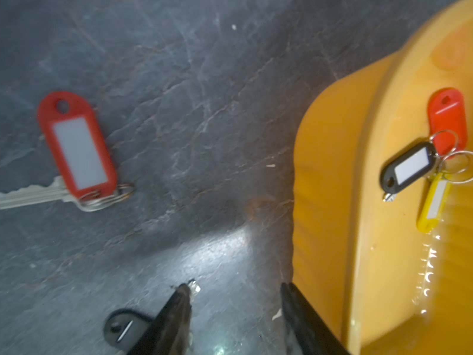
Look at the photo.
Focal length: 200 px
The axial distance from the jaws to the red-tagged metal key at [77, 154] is 2.6 centimeters.
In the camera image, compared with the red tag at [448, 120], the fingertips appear lower.
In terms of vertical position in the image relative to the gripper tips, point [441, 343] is further down.
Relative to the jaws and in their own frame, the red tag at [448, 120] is 15.1 centimeters right, 6.0 centimeters up and 8.0 centimeters forward.
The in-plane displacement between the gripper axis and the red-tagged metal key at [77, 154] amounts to 7.5 centimeters left and 5.6 centimeters up.
